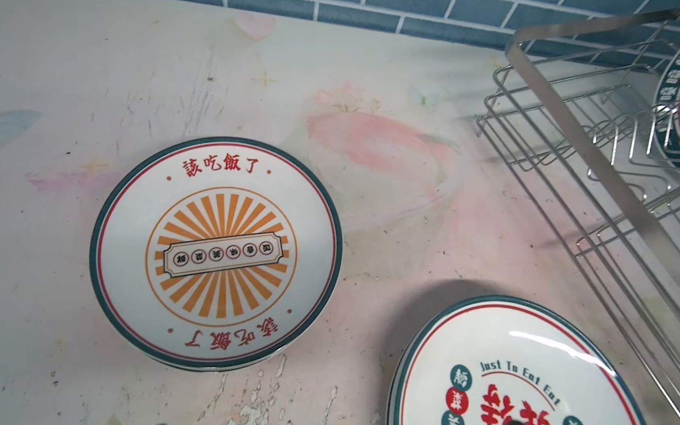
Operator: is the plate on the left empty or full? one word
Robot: Empty
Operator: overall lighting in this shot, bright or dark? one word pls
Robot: Bright
Operator: The sunburst plate at (216, 254) and the spot at (197, 30): how much farther off is the second one? Round it.
Robot: 16 centimetres
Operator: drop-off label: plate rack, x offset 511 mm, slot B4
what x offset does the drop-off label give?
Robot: 511 mm
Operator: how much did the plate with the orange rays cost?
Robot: Can't tell the price from the photo.
Operator: distance from camera to the spot at (457, 84)? Round it.
Robot: 47 centimetres
